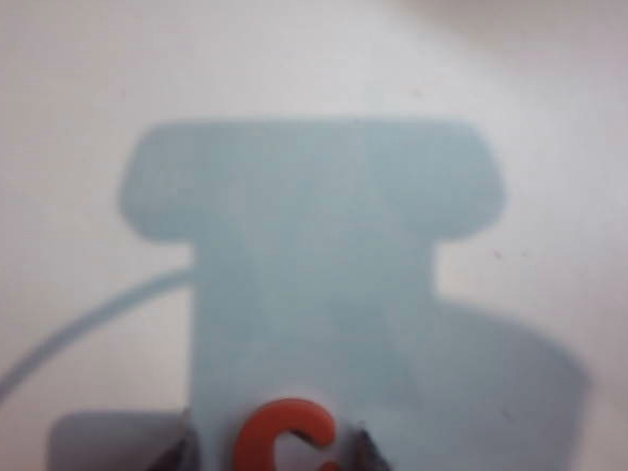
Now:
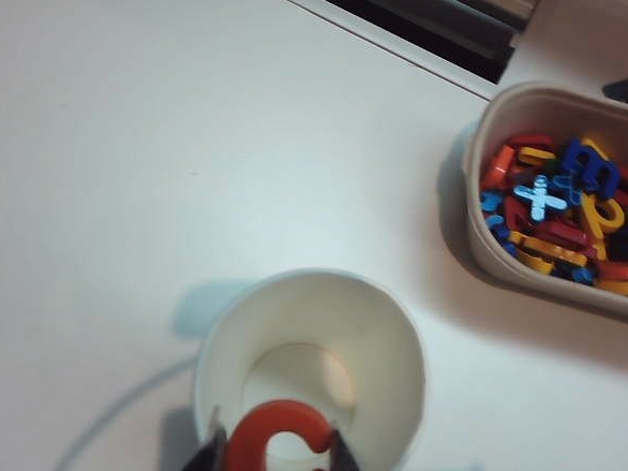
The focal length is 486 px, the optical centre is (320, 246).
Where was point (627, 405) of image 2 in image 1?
out of view
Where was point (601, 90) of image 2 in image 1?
out of view
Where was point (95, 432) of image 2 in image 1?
out of view
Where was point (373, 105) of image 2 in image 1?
out of view
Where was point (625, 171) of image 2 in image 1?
out of view
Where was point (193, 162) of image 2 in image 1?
out of view
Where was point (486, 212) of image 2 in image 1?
out of view
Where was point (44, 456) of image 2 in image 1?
out of view
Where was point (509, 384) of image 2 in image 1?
out of view
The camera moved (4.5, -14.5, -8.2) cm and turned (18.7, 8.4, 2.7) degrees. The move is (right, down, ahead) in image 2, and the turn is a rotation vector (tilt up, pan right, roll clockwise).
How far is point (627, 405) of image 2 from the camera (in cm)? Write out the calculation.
Match in image 1: out of view, so can't triangulate
Depth ≈ 24.5 cm
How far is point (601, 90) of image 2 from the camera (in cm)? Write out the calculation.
Match in image 1: out of view, so can't triangulate
Depth ≈ 32.1 cm
